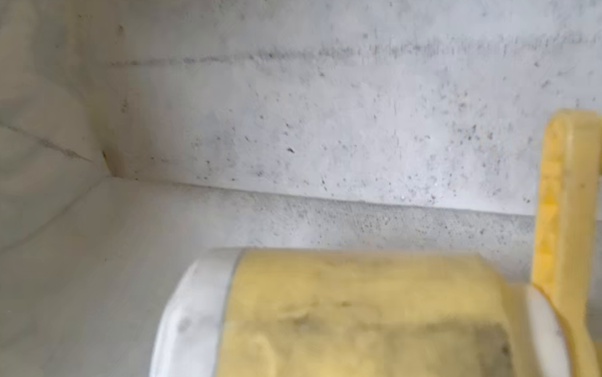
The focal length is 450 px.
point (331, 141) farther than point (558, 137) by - 9 cm.
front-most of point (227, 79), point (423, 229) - Point (423, 229).
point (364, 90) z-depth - 16 cm.
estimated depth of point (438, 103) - 15 cm.
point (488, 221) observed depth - 15 cm.
